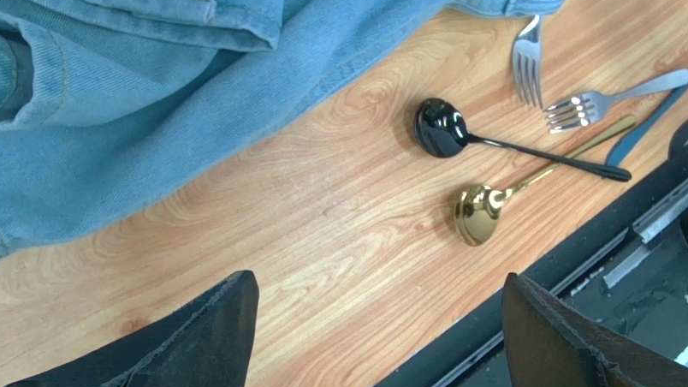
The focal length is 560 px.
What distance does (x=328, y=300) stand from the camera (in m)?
0.354

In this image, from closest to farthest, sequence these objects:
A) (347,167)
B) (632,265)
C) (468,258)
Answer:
1. (347,167)
2. (468,258)
3. (632,265)

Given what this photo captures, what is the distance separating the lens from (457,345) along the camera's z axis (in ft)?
1.298

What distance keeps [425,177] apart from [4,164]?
0.795 feet

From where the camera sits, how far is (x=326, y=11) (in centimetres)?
31.7

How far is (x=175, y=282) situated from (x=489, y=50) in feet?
0.877

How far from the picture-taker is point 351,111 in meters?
0.363

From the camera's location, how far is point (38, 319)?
29.6cm

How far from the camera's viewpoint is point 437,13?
0.388m

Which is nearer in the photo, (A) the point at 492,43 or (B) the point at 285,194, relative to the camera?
(B) the point at 285,194

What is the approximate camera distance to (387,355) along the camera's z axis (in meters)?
0.368

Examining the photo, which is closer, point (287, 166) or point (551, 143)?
point (287, 166)

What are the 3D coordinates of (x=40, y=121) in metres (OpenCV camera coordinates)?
(-0.126, -0.030, 0.240)

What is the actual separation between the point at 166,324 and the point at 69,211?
0.204 metres

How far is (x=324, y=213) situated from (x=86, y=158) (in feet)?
0.450

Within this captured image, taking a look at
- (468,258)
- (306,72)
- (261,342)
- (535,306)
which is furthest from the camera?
(468,258)

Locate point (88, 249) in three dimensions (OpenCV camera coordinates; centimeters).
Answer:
(-13.6, 3.0, 30.5)

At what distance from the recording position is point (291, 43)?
0.311 metres

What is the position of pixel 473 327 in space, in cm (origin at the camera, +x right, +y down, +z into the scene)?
(9.6, 9.9, 40.0)

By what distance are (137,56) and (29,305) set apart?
0.140 metres

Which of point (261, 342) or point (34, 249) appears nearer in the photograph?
point (34, 249)

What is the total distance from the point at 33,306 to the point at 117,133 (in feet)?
0.328

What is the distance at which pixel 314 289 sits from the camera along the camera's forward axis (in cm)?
35.1
